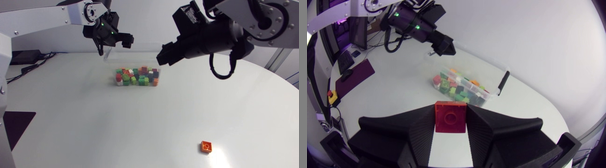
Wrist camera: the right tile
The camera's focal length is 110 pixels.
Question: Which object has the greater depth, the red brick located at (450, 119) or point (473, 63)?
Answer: I think point (473, 63).

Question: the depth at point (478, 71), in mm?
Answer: Its depth is about 453 mm.

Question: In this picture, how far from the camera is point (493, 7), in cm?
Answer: Estimated at 45.6 cm.

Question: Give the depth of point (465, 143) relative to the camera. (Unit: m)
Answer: Estimated at 0.321 m.

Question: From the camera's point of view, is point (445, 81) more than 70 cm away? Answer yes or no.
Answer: no

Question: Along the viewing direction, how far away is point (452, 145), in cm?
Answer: Looks like 31.3 cm.

